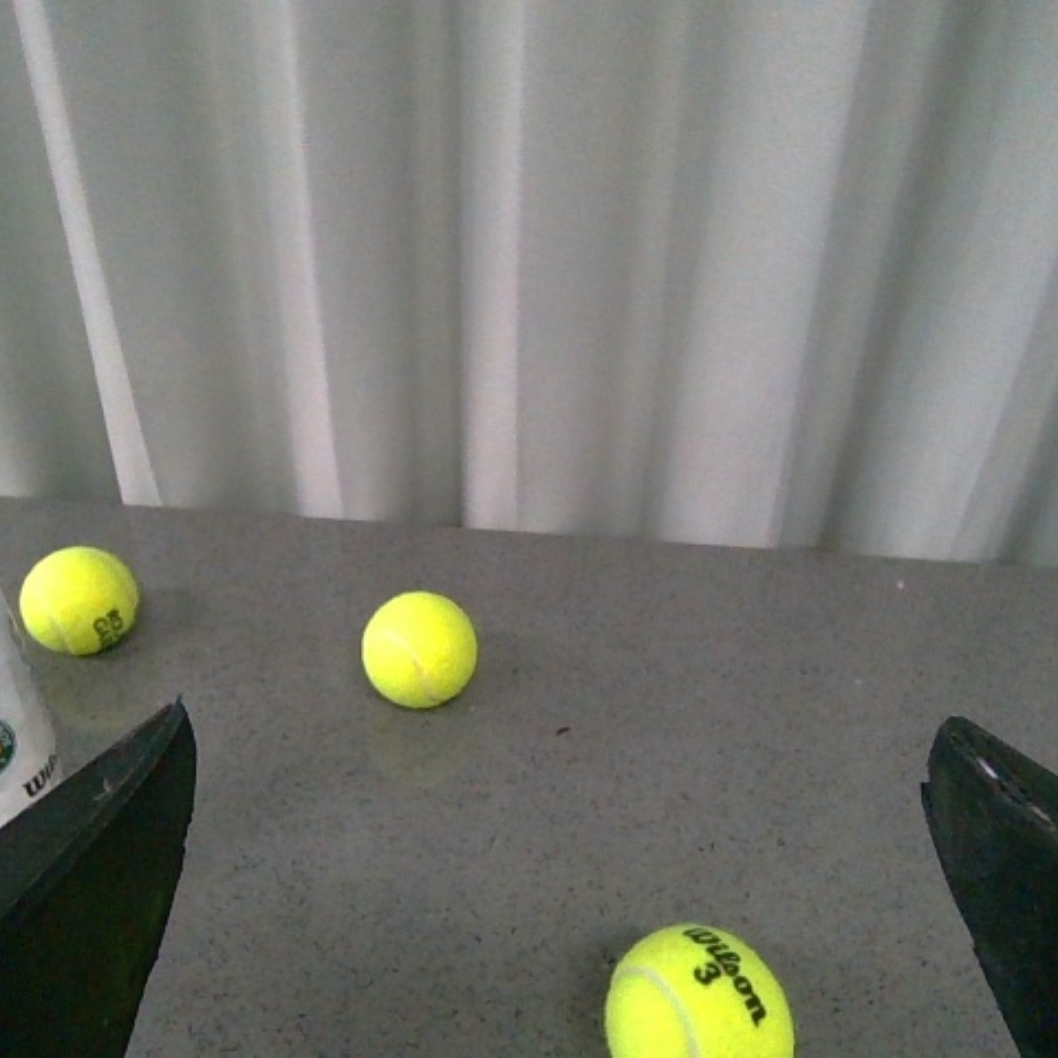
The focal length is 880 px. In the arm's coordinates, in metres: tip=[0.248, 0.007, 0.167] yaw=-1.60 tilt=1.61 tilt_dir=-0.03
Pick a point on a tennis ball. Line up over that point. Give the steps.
Tennis ball: pixel (691, 990)
Going straight down, the gripper lands: below the picture
Error right in the picture ~ 0.062 m
Error up in the picture ~ 0.119 m
Picture right, in the arm's axes = (cos(yaw), sin(yaw)) = (cos(-1.60), sin(-1.60)) = (-0.029, -1.000)
Picture up, in the arm's axes = (-sin(yaw), cos(yaw)) = (1.000, -0.029)
Move = error right * picture right + error up * picture up = 0.062 * (-0.029, -1.000) + 0.119 * (1.000, -0.029) = (0.117, -0.065) m
New position = tip + move = (0.248, 0.007) + (0.117, -0.065) = (0.365, -0.058) m
Length of the move = sqrt(0.117**2 + (-0.065)**2) = 0.134 m
Lined up to begin with (within 0.02 m)? 0.134 >= 0.02, so no
